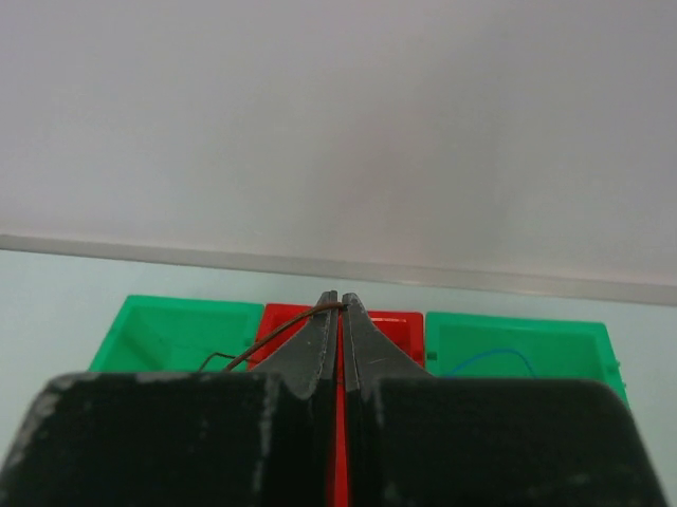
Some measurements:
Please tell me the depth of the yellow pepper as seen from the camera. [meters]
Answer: Not in this picture
